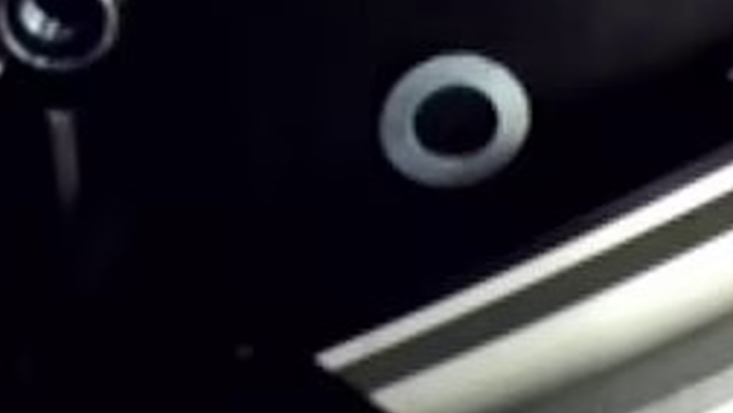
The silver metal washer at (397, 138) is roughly 2cm across.
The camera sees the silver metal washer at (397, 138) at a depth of 17cm.
